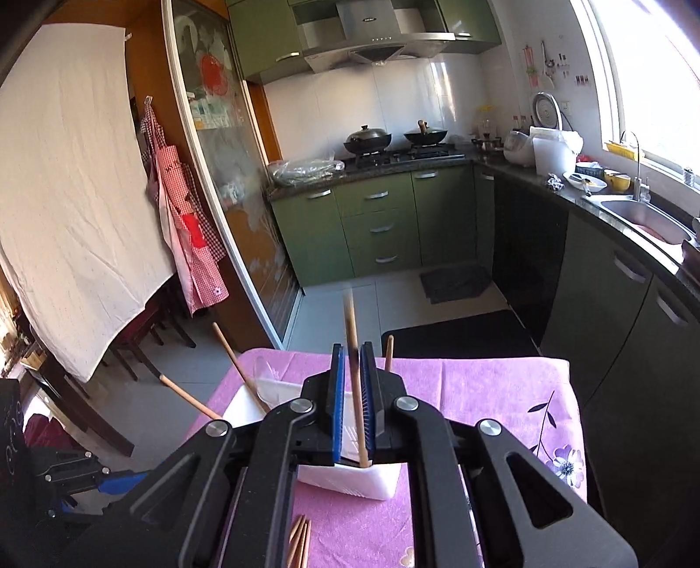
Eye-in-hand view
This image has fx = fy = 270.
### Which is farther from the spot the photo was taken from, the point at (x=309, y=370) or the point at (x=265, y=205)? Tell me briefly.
The point at (x=265, y=205) sits farther back.

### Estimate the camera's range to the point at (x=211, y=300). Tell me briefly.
1134 mm or so.

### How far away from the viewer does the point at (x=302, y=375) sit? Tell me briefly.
Maybe 430 mm.

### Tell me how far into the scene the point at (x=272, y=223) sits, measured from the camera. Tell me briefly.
Around 1644 mm.

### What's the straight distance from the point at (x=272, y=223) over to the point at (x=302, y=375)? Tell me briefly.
Straight line: 1399 mm.

